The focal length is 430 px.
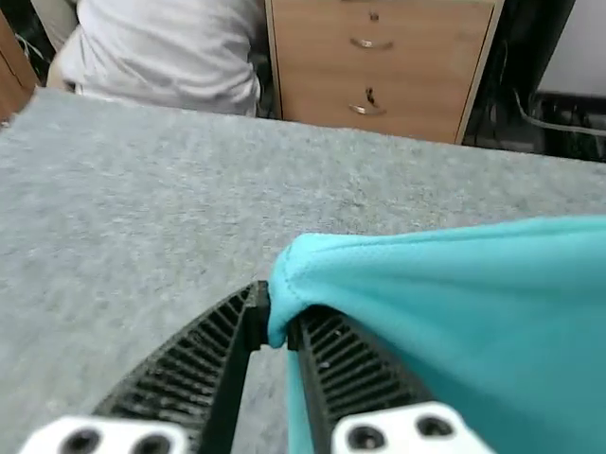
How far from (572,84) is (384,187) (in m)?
1.155

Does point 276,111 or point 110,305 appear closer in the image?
point 110,305

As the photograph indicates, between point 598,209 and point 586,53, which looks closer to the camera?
point 598,209

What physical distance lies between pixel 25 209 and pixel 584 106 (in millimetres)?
1426

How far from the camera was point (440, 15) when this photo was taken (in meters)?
0.872

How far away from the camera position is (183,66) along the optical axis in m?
0.847

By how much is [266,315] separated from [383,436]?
5.4cm

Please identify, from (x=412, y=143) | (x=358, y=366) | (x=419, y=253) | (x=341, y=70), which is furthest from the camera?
(x=341, y=70)

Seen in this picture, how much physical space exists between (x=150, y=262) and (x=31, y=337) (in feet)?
0.334

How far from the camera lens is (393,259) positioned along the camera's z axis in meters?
0.116

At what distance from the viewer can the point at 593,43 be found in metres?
1.120

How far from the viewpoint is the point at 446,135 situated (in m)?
1.095

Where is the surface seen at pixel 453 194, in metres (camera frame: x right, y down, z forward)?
(0.137, -0.023, 0.368)

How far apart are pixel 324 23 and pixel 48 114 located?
608 millimetres

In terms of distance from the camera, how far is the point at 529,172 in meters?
0.372

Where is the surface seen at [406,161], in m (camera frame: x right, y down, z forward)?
(0.107, -0.056, 0.402)

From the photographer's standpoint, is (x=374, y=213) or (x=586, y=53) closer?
(x=374, y=213)

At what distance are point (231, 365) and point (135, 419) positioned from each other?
0.025 meters

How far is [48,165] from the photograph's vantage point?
1.549 ft

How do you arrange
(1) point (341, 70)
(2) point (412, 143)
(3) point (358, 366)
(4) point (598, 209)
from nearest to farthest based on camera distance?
(3) point (358, 366) → (4) point (598, 209) → (2) point (412, 143) → (1) point (341, 70)

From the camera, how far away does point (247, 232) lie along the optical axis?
14.65 inches

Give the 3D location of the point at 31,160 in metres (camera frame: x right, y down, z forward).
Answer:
(-0.291, -0.068, 0.484)

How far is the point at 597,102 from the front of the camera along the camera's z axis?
1.235 metres
